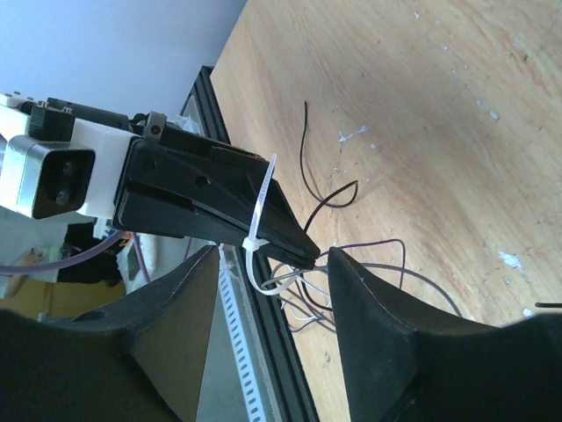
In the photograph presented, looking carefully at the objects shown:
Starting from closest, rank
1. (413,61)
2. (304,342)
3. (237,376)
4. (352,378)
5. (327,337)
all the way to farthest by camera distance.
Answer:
(352,378) < (413,61) < (327,337) < (304,342) < (237,376)

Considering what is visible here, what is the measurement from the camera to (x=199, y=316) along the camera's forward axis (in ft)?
0.373

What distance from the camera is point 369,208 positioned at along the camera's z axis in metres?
0.338

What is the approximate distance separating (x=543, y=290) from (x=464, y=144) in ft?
0.386

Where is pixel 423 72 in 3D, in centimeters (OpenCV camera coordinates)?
(12.5, -12.5, 30.5)

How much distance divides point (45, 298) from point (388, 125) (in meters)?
3.434

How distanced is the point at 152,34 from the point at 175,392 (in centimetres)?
71.7

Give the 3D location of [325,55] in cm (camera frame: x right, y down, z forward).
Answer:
(5.1, -19.1, 41.6)

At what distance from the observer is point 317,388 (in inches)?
14.40

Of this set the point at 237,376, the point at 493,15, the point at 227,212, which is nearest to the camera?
the point at 227,212

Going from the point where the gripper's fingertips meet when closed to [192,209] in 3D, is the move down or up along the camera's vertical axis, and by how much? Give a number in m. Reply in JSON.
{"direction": "up", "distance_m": 0.020}

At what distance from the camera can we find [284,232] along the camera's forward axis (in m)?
0.204

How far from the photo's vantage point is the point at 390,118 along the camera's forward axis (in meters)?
0.329

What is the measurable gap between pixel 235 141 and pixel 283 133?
136 mm

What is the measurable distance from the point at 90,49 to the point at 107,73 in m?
0.052

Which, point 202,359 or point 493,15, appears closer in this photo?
point 202,359

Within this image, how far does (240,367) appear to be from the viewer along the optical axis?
479 millimetres

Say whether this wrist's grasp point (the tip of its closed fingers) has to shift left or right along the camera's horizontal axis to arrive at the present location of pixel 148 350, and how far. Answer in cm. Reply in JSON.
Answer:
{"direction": "left", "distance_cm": 2.2}

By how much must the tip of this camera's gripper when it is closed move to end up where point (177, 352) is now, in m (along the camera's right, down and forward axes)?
(-0.022, 0.019, -0.059)

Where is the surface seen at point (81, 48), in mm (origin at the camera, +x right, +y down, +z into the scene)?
(-372, -303, 629)

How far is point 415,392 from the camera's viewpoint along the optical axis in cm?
6.3

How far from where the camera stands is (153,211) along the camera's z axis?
211 mm

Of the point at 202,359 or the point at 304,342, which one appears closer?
the point at 202,359

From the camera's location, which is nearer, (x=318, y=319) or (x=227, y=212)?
(x=227, y=212)

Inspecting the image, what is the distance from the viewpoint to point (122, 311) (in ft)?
0.252

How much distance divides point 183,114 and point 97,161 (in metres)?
0.616

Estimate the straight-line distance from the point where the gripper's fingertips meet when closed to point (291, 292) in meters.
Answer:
0.279
